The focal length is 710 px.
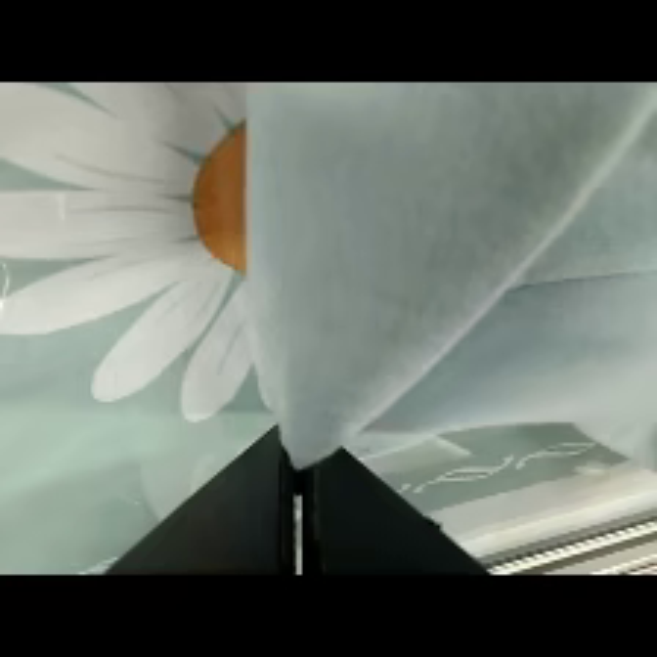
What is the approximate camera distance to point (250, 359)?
15.6cm

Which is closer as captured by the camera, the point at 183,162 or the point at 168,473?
the point at 183,162

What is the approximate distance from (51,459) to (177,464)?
0.031 meters

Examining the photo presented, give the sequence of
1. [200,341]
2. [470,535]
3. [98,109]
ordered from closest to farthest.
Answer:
[98,109]
[200,341]
[470,535]

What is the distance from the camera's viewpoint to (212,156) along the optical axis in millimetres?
117

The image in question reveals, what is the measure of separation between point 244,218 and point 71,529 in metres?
0.109

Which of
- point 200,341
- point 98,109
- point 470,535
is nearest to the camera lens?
point 98,109

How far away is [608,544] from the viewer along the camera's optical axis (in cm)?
29.7

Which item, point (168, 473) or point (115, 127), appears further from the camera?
point (168, 473)

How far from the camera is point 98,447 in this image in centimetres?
16.6

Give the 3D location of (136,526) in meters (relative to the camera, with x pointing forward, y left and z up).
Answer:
(0.195, 0.047, -0.052)

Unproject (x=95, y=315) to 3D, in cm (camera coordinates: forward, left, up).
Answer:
(13.6, 4.1, 0.5)

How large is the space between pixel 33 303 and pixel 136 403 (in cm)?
3.7

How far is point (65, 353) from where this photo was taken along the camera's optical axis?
0.465 ft

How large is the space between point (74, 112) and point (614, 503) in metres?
0.243

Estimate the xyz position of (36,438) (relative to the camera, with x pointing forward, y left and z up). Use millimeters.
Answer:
(158, 60, -22)

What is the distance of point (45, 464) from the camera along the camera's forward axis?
16.6 cm

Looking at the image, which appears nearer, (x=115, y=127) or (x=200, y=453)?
(x=115, y=127)

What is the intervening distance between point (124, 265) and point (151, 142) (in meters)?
0.026

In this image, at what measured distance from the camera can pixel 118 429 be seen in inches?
6.42

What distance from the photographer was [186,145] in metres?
0.115

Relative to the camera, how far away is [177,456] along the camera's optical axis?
0.176m
